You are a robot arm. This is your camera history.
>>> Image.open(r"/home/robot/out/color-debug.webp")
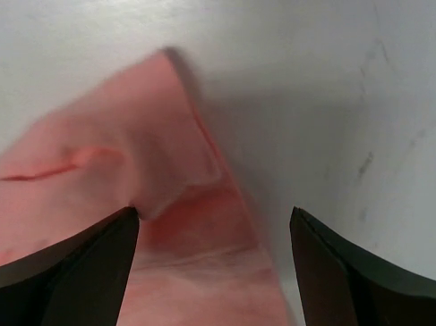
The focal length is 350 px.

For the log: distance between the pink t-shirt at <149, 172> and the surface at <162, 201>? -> roughly 1.5 centimetres
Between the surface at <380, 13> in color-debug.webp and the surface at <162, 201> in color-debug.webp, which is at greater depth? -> the surface at <162, 201> in color-debug.webp
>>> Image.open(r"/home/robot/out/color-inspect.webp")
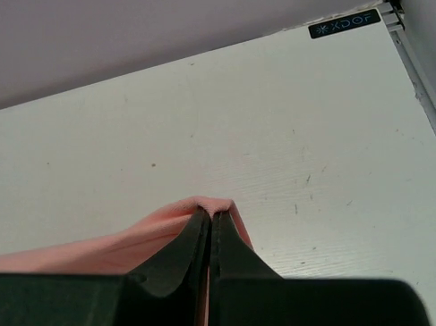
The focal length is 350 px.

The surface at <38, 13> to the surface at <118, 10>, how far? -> roughly 12.6 centimetres
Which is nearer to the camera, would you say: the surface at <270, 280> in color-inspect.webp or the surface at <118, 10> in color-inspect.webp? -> the surface at <270, 280> in color-inspect.webp
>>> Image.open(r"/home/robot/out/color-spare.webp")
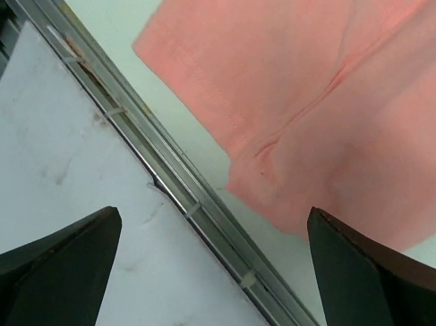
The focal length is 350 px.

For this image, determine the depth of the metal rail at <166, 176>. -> roughly 25.7 centimetres
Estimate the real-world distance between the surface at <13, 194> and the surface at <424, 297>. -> roughly 36.2 centimetres
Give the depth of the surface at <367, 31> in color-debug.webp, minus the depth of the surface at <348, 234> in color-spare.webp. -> 2.1 centimetres
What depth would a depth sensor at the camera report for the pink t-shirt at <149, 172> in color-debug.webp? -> roughly 15.1 centimetres
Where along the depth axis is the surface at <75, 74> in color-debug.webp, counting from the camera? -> roughly 14.4 centimetres
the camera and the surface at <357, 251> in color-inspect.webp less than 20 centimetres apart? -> no
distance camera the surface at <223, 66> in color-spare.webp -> roughly 21.7 centimetres
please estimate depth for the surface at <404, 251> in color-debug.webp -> roughly 17.2 centimetres
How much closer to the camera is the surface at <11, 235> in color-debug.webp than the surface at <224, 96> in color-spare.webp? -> 5.8 centimetres
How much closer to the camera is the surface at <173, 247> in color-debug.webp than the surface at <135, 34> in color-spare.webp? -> 6.7 centimetres
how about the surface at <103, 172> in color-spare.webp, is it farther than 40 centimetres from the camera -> no
